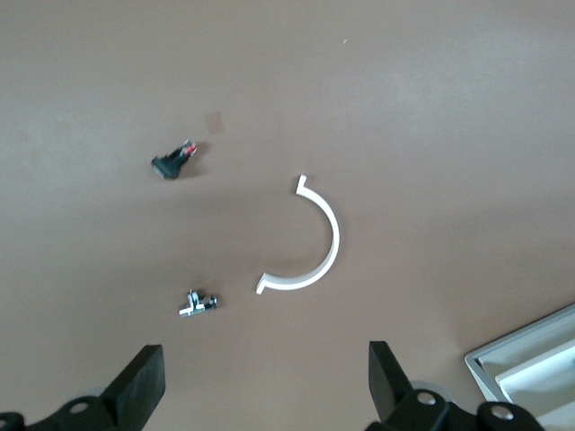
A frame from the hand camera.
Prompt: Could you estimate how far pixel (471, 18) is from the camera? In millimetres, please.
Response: 472 mm

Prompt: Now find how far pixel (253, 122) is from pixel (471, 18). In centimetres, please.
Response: 33.1 cm

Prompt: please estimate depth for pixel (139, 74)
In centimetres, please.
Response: 49.6 cm

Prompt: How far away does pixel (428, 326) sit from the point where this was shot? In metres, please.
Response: 0.569 m

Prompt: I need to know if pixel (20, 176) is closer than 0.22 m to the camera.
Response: No

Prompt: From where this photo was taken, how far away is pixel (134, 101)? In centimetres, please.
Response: 50.4 cm

